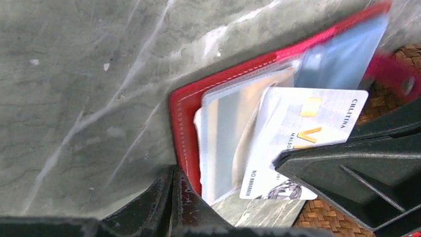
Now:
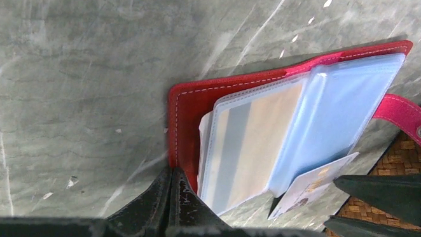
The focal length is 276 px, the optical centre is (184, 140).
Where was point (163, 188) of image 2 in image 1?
on the gripper
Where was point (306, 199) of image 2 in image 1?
hidden
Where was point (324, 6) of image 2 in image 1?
out of view
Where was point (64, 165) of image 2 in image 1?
out of view
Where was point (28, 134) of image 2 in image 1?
out of view
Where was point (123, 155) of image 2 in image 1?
[49, 102]
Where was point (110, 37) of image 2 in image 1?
out of view
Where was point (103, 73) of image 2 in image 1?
out of view
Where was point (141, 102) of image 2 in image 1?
[63, 17]
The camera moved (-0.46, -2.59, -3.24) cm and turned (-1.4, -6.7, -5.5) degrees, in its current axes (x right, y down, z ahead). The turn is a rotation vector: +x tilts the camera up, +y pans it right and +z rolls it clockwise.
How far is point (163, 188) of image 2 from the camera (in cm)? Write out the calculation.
Same point in image 1: it moves with the camera, so can't triangulate
Estimated depth ~ 10.9 cm
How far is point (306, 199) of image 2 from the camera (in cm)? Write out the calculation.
Same point in image 1: hidden, so can't triangulate
Estimated depth ~ 25.2 cm
